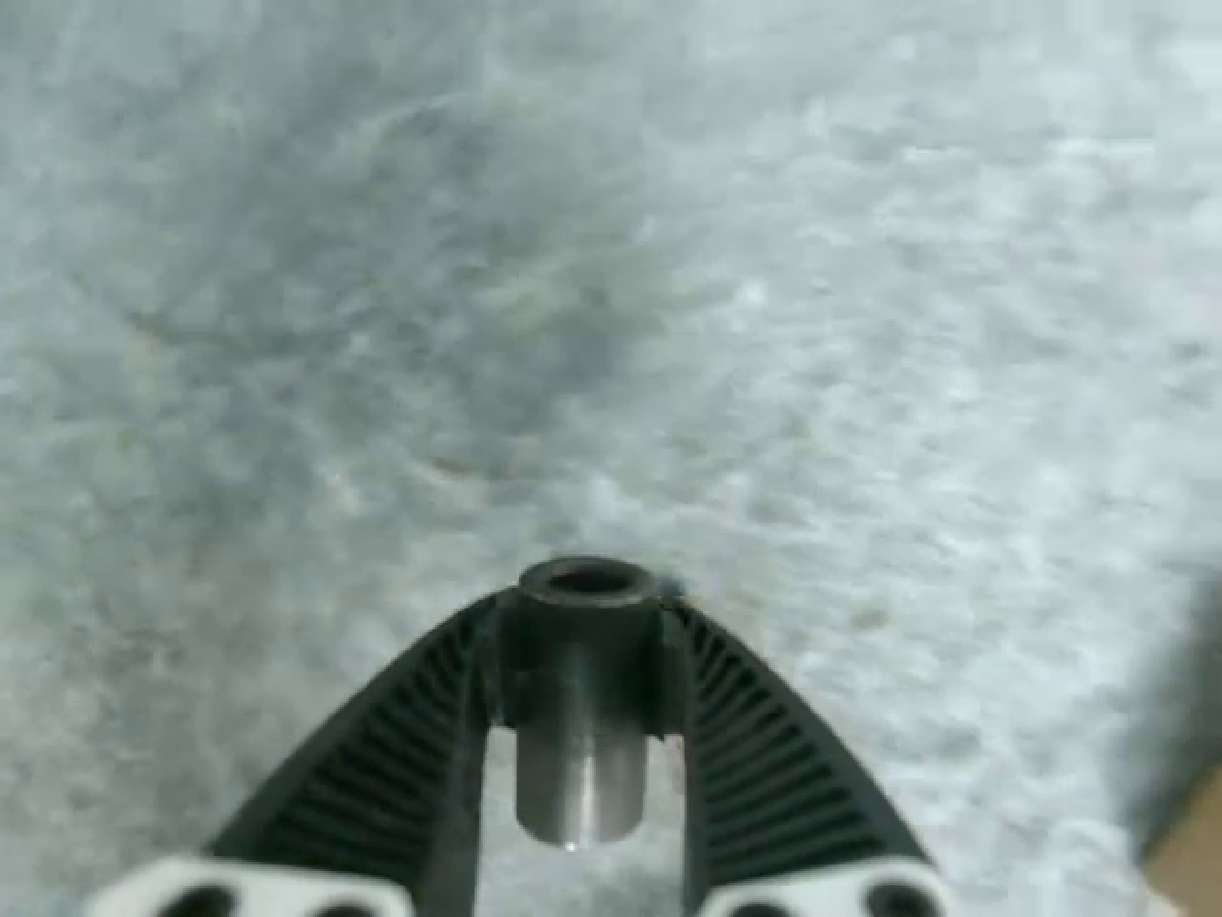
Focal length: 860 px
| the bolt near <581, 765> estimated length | 1.6 inches |
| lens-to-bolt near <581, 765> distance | 4.6 inches |
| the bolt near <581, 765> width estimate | 0.8 inches |
